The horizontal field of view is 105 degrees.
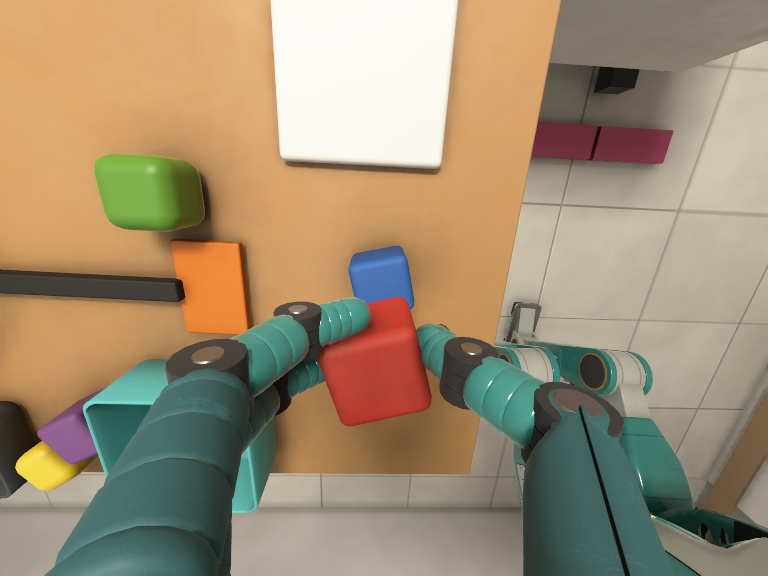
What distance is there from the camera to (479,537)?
4.238ft

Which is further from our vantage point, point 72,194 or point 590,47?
point 590,47

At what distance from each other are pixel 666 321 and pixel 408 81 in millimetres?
1424

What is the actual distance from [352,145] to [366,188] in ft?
0.097

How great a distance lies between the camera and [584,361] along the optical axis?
70.0cm

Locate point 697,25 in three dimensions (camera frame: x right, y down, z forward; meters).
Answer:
(0.506, -0.424, 0.477)

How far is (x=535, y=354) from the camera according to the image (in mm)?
646

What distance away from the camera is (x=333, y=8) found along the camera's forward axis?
17.1cm

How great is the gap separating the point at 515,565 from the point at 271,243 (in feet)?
5.381

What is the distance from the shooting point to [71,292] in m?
0.217

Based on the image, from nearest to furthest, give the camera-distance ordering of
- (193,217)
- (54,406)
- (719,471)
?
(193,217) < (54,406) < (719,471)

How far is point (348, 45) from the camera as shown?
0.177 meters

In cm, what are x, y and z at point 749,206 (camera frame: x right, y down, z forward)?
(121.2, -27.0, 98.0)

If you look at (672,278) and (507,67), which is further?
(672,278)

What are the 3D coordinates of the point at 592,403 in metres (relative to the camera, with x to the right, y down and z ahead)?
(0.054, 0.030, 0.076)

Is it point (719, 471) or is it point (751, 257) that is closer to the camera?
point (751, 257)

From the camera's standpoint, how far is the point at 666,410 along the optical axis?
1255 mm

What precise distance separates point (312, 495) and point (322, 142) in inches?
62.49

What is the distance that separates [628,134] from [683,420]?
124.5cm

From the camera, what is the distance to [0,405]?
0.829 feet

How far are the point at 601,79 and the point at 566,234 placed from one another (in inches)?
16.95

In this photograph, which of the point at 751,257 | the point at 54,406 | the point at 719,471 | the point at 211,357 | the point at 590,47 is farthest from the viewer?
the point at 719,471

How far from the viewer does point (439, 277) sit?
237 mm
